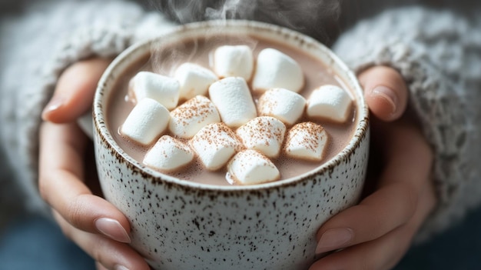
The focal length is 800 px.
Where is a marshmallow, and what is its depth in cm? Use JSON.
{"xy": [251, 168], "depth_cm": 28.4}
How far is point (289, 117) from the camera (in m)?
0.313
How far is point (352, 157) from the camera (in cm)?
29.2
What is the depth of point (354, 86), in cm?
32.8
